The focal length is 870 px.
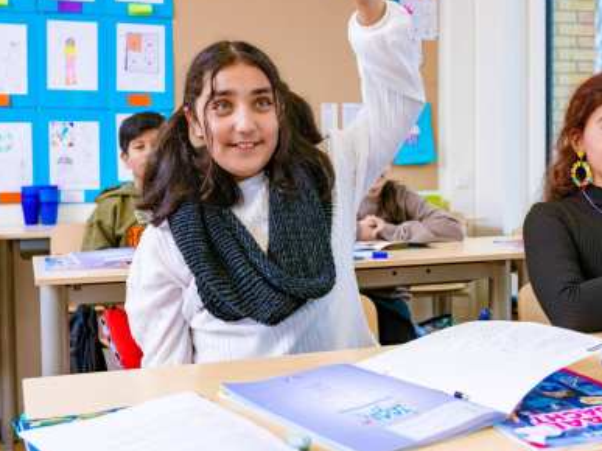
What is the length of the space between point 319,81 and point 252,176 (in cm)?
262

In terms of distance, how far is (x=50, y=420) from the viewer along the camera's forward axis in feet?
3.35

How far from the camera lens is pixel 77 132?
3.85m

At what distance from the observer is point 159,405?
3.36 ft

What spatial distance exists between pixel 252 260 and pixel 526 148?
3008mm

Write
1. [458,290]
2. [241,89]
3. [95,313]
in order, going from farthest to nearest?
1. [458,290]
2. [95,313]
3. [241,89]

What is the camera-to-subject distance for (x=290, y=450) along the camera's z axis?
2.83 ft

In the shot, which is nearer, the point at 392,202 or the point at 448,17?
the point at 392,202

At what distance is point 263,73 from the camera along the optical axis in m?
1.55

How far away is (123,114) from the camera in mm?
3897

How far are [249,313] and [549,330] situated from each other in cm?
50

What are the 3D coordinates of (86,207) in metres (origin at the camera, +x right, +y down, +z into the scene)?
(-0.95, -0.08, 3.89)

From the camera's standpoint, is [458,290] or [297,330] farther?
[458,290]

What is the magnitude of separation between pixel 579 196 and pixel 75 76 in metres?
2.61

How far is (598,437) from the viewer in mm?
904

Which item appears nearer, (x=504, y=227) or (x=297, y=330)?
(x=297, y=330)

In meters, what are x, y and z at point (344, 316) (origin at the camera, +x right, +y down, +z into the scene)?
(0.08, 0.16, 1.58)

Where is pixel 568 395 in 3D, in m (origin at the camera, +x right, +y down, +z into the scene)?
(0.33, 0.21, 1.07)

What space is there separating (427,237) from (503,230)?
110 cm

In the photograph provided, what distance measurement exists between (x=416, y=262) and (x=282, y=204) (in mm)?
1250

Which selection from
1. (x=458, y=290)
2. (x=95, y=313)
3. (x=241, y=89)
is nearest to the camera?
(x=241, y=89)

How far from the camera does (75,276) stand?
8.03 feet

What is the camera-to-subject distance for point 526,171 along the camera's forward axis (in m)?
4.21
